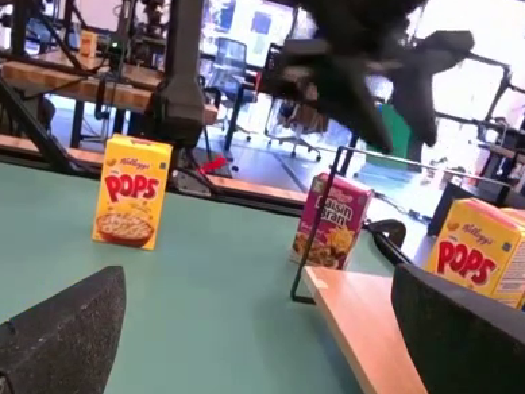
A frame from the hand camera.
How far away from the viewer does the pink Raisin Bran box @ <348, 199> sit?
22.8 inches.
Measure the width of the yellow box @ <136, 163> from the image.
3.2 inches.
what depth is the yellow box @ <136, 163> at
21.5 inches.
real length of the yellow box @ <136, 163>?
5.5 inches.
